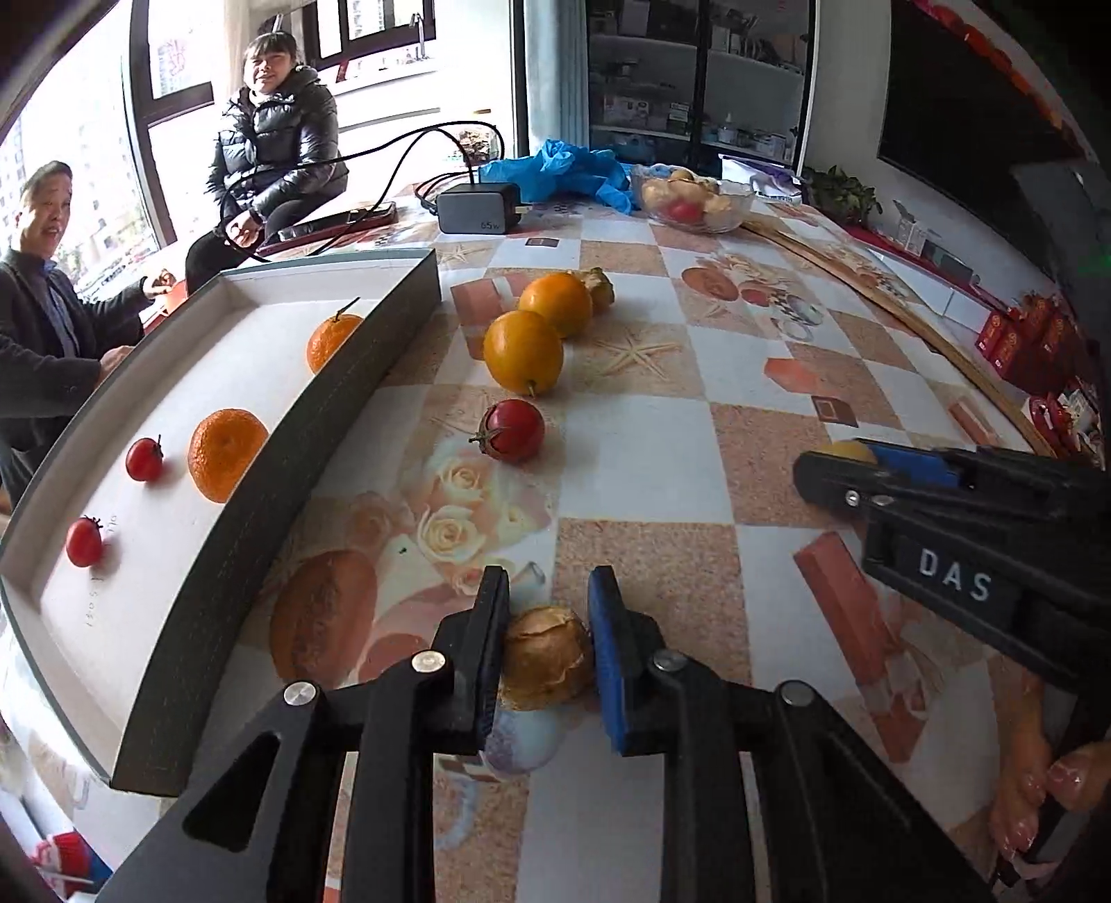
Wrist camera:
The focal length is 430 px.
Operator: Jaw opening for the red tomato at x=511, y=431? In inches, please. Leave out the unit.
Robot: 0.9
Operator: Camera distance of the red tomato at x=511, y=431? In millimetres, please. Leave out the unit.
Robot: 148
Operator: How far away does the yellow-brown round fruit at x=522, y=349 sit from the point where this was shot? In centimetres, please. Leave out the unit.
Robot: 16.8
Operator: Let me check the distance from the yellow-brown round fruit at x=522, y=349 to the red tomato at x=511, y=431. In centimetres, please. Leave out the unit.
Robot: 4.1
